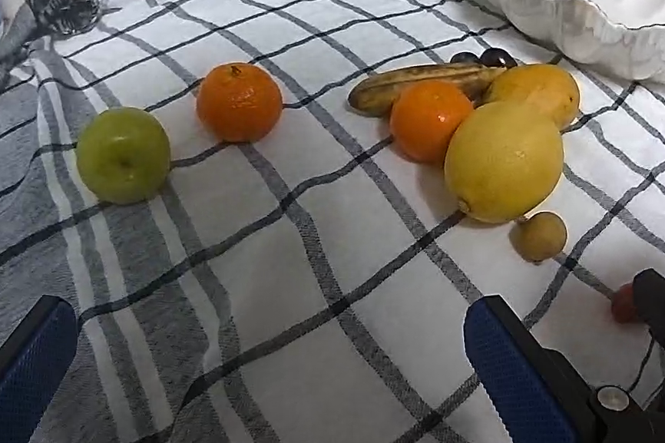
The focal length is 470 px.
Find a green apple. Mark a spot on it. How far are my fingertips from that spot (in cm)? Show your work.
Where the fingertips would meet: at (269, 287), depth: about 13.1 cm
Green apple: at (124, 143), depth: about 21.6 cm
Forward = object depth - fingertip depth = 21.6 - 13.1 = 8.5 cm
Right of the fingertips: about -6.9 cm
Down from the fingertips: about -4.5 cm
Straight-line distance = sqrt(forward^2 + right^2 + down^2) = sqrt(8.5^2 + (-6.9)^2 + (-4.5)^2) = 11.8 cm
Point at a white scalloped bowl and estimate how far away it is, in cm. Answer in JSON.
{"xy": [619, 11], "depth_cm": 37.8}
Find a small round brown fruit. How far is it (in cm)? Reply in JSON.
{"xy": [537, 237], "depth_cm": 18.7}
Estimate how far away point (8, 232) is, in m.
0.227
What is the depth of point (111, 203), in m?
0.239
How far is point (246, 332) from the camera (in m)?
0.183
